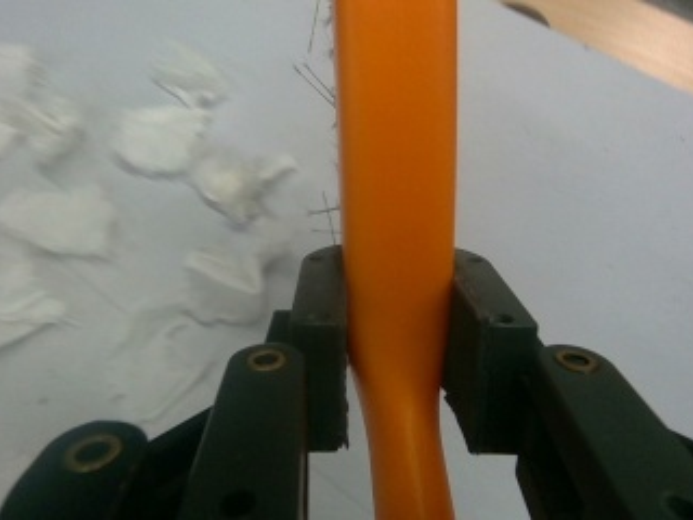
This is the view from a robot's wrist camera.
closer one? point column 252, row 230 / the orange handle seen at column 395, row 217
The orange handle seen at column 395, row 217.
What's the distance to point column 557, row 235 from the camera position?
23.9 cm.
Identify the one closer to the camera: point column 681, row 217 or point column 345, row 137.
Point column 345, row 137.
